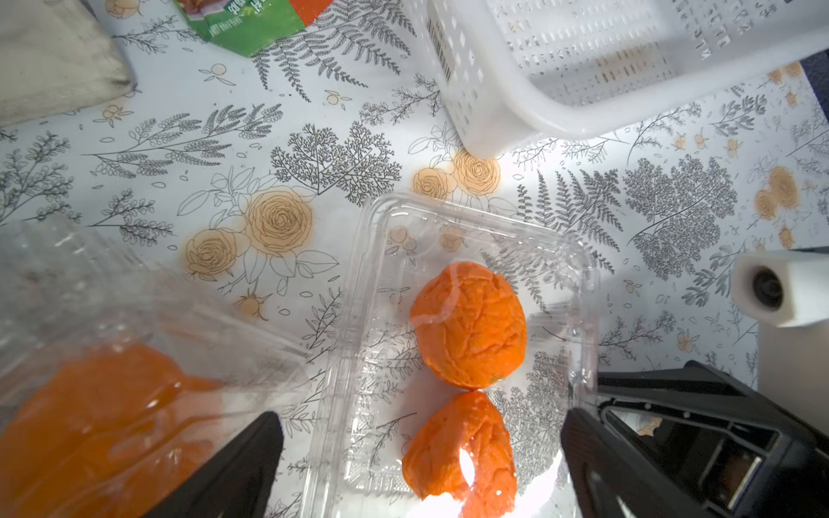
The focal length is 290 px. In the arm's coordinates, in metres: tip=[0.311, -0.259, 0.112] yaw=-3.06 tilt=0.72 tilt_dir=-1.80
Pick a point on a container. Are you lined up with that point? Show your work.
Container: pixel (384, 391)
Going straight down, the gripper lands at: (380, 375)
Gap right in the picture ≈ 0.003 m
Gap up in the picture ≈ -0.009 m
Picture right, in the arm's axes = (cos(yaw), sin(yaw)) = (cos(-3.06), sin(-3.06)) = (-0.997, -0.082)
Picture up, in the arm's axes = (-sin(yaw), cos(yaw)) = (0.082, -0.997)
Move = gap right × picture right + gap up × picture up = 0.003 × (-0.997, -0.082) + (-0.009) × (0.082, -0.997) = (-0.004, 0.009) m
New position = tip + move = (0.311, -0.259) + (-0.004, 0.009) = (0.307, -0.250) m
Distance to move = √((-0.004)² + 0.009²) = 0.010 m
Lined up (within 0.02 m)? 0.010 < 0.02, so yes
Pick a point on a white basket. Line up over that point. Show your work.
White basket: pixel (565, 69)
Going straight down, the gripper lands at: (380, 375)
Gap right in the picture ≈ 0.160 m
Gap up in the picture ≈ 0.238 m
Picture right, in the arm's axes = (cos(yaw), sin(yaw)) = (cos(-3.06), sin(-3.06)) = (-0.997, -0.082)
Picture up, in the arm's axes = (-sin(yaw), cos(yaw)) = (0.082, -0.997)
Move = gap right × picture right + gap up × picture up = 0.160 × (-0.997, -0.082) + 0.238 × (0.082, -0.997) = (-0.140, -0.250) m
New position = tip + move = (0.311, -0.259) + (-0.140, -0.250) = (0.171, -0.509) m
Distance to move = √((-0.140)² + (-0.250)²) = 0.287 m
Lined up to begin with (within 0.02 m)? 0.287 ≥ 0.02, so no
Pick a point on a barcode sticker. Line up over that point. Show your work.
Barcode sticker: pixel (433, 24)
Going straight down, the gripper lands at: (380, 375)
Gap right in the picture ≈ 0.020 m
Gap up in the picture ≈ 0.195 m
Picture right, in the arm's axes = (cos(yaw), sin(yaw)) = (cos(-3.06), sin(-3.06)) = (-0.997, -0.082)
Picture up, in the arm's axes = (-sin(yaw), cos(yaw)) = (0.082, -0.997)
Move = gap right × picture right + gap up × picture up = 0.020 × (-0.997, -0.082) + 0.195 × (0.082, -0.997) = (-0.004, -0.196) m
New position = tip + move = (0.311, -0.259) + (-0.004, -0.196) = (0.307, -0.455) m
Distance to move = √((-0.004)² + (-0.196)²) = 0.196 m
Lined up to begin with (within 0.02 m)? 0.196 ≥ 0.02, so no
